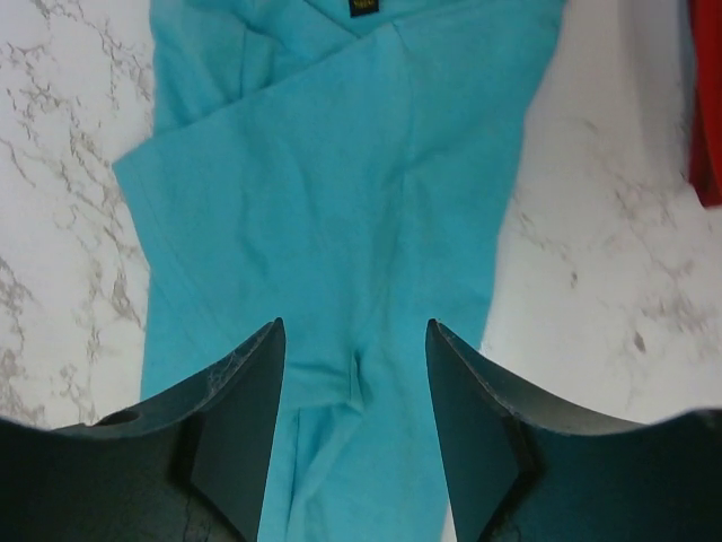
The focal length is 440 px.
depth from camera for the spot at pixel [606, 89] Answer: 24.1 centimetres
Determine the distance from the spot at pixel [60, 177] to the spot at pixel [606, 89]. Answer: 32.4 centimetres
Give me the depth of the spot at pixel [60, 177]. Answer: 26.9 centimetres
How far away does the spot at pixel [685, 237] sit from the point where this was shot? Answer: 25.0 centimetres
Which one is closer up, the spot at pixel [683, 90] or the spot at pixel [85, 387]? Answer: the spot at pixel [683, 90]
